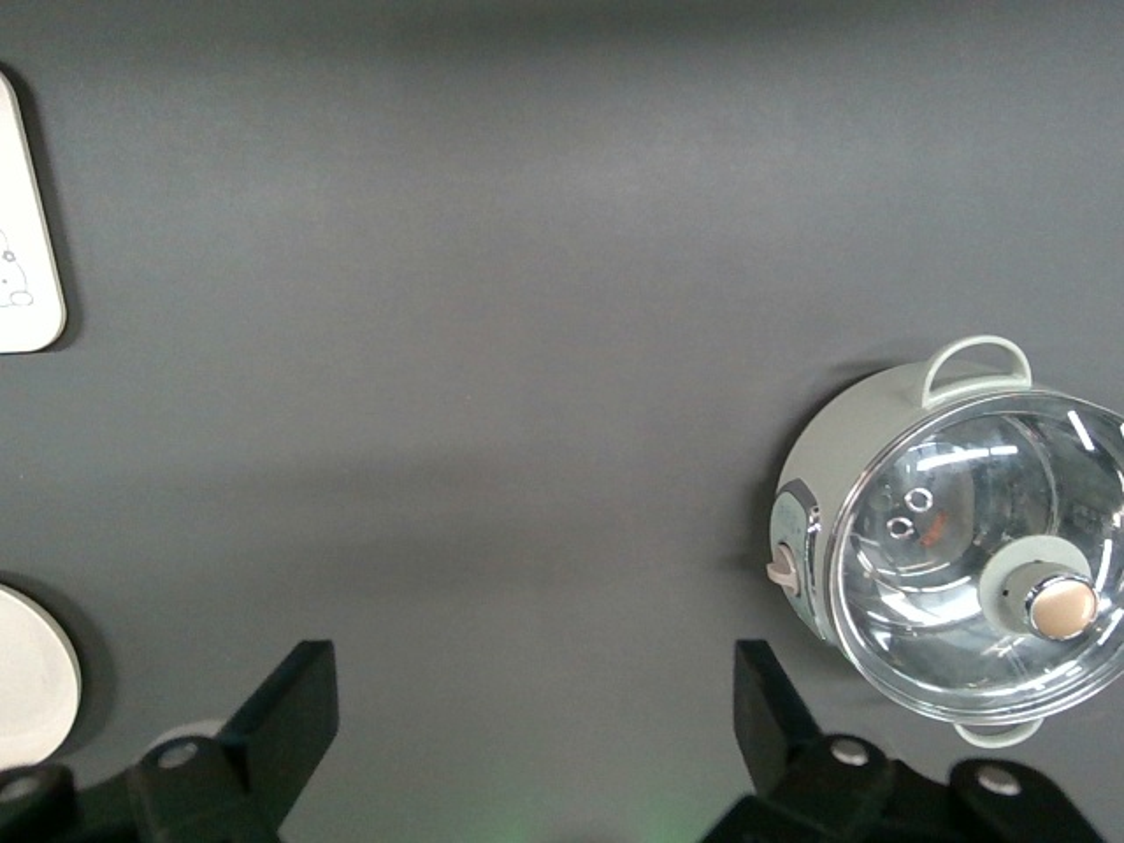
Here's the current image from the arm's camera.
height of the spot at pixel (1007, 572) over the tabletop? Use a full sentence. Measured up from the tabletop, the spot at pixel (1007, 572) is at 13.5 centimetres.
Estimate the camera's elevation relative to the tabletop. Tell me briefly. The camera is 55.6 centimetres above the tabletop.
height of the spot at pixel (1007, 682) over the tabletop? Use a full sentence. Relative to the tabletop, the height of the spot at pixel (1007, 682) is 12.2 centimetres.
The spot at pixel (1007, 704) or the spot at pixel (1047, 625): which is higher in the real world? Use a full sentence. Of the spot at pixel (1007, 704) and the spot at pixel (1047, 625), the spot at pixel (1047, 625) is higher.
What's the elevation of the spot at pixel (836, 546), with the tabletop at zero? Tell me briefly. The spot at pixel (836, 546) is 13.6 centimetres above the tabletop.
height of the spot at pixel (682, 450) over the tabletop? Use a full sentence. Measured up from the tabletop, the spot at pixel (682, 450) is at 0.0 centimetres.
